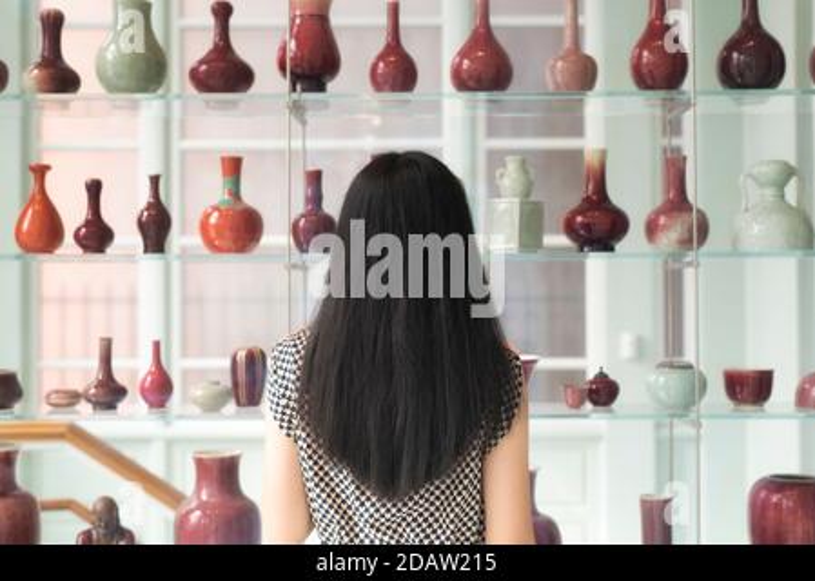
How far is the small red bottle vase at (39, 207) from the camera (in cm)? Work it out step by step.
Edge pixels: (39, 162), (39, 254)
Real span: about 23.8 cm
Span in the image = 254 - 162 = 92 px
Focal length: about 1310 px
Distance = focal length * real span / span in the image = 1310 * 23.8 / 92 = 338.9 cm
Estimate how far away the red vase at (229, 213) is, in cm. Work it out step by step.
Edge pixels: (231, 155), (231, 254)
Real span: about 25.6 cm
Span in the image = 254 - 155 = 99 px
Distance = focal length * real span / span in the image = 1310 * 25.6 / 99 = 338.7 cm
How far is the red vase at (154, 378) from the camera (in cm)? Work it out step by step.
Edge pixels: (160, 342), (142, 401)
Real span: about 16.4 cm
Span in the image = sqrt((160 - 142)^2 + (401 - 342)^2) = 62 px
Distance = focal length * real span / span in the image = 1310 * 16.4 / 62 = 346.5 cm
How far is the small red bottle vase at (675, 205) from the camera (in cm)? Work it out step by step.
Edge pixels: (680, 149), (652, 245)
Real span: about 25.7 cm
Span in the image = sqrt((680 - 652)^2 + (245 - 149)^2) = 100 px
Distance = focal length * real span / span in the image = 1310 * 25.7 / 100 = 336.7 cm
